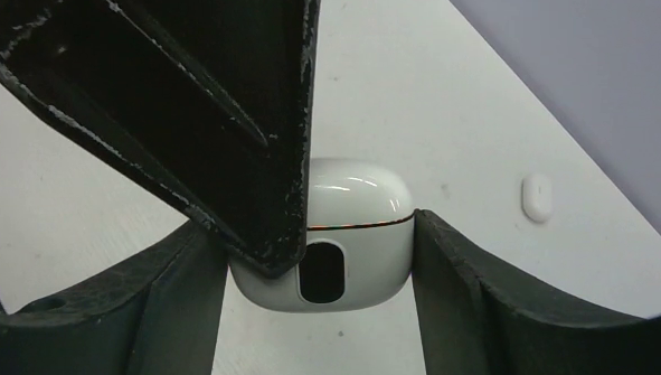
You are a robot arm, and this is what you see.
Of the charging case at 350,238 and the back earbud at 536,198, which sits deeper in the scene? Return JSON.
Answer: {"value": "back earbud"}
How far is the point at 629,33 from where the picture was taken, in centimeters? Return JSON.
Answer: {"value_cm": 60.3}
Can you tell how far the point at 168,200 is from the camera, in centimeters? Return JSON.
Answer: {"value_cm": 10.8}
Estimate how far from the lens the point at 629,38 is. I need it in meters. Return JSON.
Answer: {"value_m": 0.606}
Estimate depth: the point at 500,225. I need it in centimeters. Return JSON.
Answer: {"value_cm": 59.8}
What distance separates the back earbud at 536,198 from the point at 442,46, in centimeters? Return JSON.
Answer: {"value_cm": 25.8}
